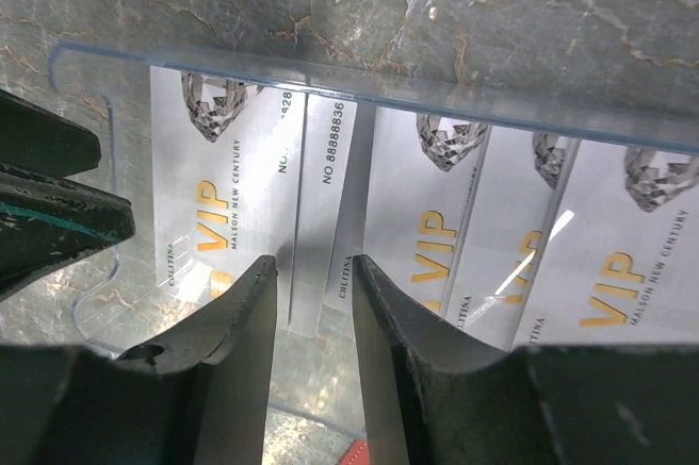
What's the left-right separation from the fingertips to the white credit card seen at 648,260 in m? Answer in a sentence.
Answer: It comes to 0.10 metres to the right.
